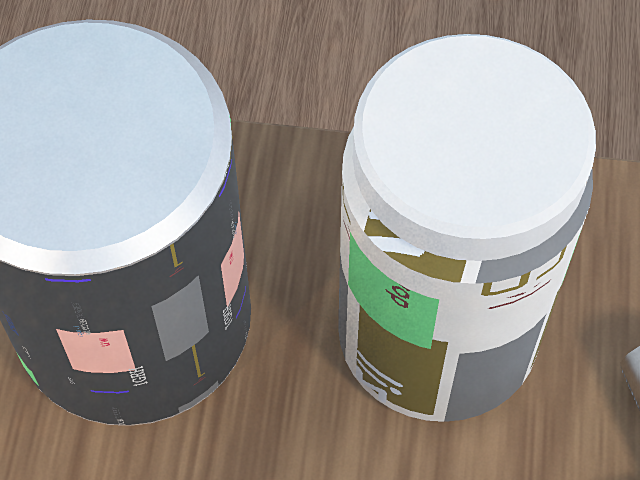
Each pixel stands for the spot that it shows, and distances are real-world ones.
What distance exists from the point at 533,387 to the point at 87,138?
0.544ft

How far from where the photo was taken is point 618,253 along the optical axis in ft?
1.437

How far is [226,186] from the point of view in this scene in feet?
1.096

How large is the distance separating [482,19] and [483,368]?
0.968m

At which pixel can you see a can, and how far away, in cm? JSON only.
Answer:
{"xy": [118, 222], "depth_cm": 31.8}

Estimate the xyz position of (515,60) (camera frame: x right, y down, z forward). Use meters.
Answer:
(0.047, -0.044, 0.328)

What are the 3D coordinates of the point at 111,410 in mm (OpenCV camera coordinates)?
(-61, 50, 395)

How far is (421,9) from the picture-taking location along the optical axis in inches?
51.41

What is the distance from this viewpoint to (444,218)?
30.7cm

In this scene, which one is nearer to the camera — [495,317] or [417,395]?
[495,317]

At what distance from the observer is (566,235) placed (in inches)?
12.84

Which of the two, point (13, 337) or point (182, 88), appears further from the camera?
point (13, 337)

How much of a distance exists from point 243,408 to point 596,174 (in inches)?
5.61

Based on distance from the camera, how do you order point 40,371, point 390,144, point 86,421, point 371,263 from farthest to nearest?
1. point 86,421
2. point 40,371
3. point 371,263
4. point 390,144

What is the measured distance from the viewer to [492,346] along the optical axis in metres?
0.358

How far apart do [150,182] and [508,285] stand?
0.090 meters

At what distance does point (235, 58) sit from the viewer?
127.9 centimetres

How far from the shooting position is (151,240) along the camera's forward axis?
0.318m
